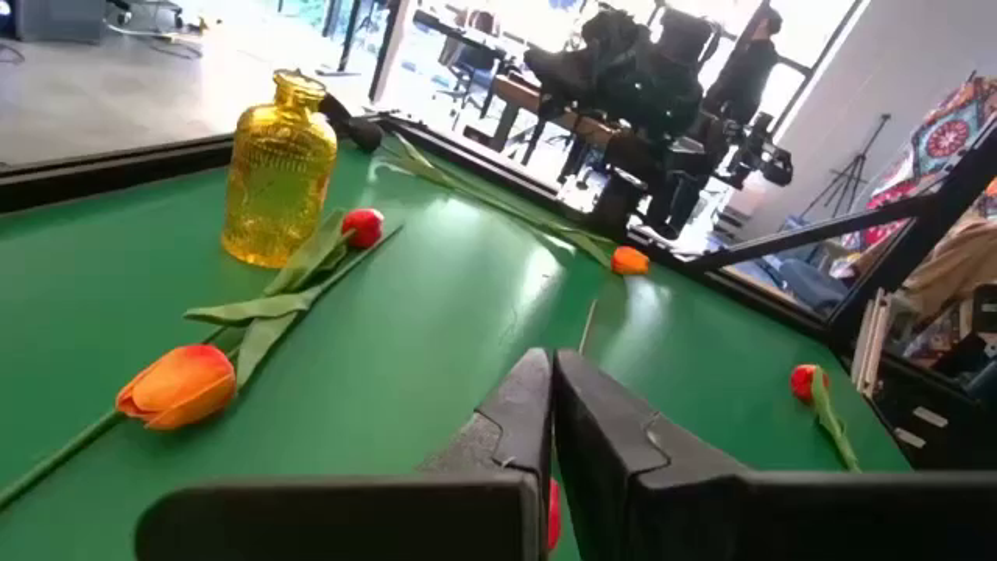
Question: Edge to edge, how wide is the red tulip at (362, 220)?
Answer: about 1.3 in

Question: The red tulip at (362, 220) or the yellow vase at (285, 137): which one is farther away from the camera?
Answer: the red tulip

Question: What is the longest dimension of the yellow vase at (285, 137)?
Answer: about 5.3 in

Question: distance camera the orange tulip at (181, 388)
Answer: about 8.6 in

